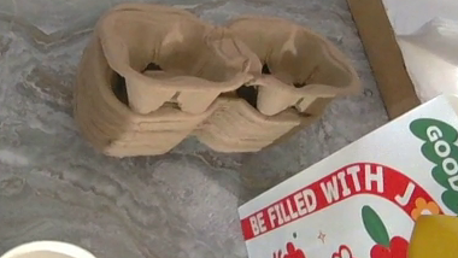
measured fingertip distance to the paper bag located at (x=328, y=234): 290 millimetres
